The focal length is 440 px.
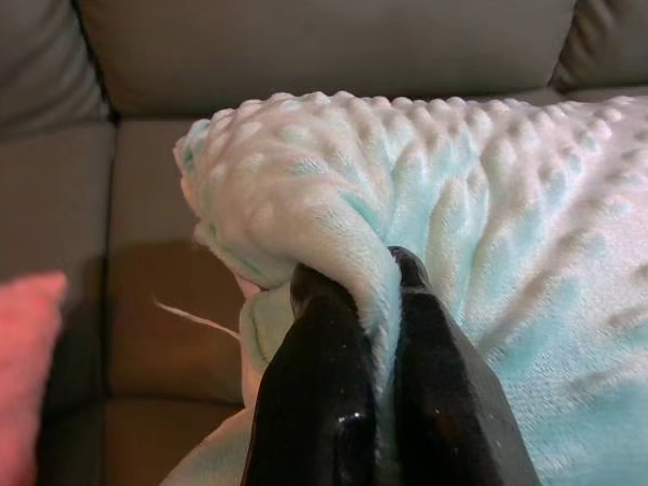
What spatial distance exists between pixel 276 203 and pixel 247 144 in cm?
4.8

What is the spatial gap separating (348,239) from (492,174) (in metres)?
0.082

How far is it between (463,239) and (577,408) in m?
0.047

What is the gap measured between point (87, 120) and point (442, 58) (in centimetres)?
39.3

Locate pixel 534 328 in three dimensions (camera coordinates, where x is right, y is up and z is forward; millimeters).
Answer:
(47, -19, 95)

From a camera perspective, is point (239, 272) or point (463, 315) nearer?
point (463, 315)

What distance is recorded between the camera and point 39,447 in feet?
0.966

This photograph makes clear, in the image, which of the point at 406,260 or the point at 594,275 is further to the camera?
the point at 594,275

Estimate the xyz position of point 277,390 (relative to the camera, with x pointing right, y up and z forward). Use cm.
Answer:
(-0.6, -2.0, 6.0)

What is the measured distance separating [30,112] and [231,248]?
0.429 m

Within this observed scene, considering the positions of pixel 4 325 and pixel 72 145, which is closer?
pixel 4 325

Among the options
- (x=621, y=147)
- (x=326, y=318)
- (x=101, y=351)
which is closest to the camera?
(x=326, y=318)

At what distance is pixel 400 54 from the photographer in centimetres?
46.7

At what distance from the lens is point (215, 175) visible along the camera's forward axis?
0.141 m

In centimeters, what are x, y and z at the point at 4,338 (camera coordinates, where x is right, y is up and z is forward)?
(-18.9, -5.6, 26.2)

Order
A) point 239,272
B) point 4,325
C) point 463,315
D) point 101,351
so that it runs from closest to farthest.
point 463,315
point 239,272
point 4,325
point 101,351

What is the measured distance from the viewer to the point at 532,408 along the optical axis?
0.278ft

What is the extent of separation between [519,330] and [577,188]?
68 millimetres

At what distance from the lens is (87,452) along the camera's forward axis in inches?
11.74

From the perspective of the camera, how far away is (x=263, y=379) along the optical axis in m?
0.064

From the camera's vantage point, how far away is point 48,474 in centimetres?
28.5

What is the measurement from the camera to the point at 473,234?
0.118 metres

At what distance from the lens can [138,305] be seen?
1.169 ft
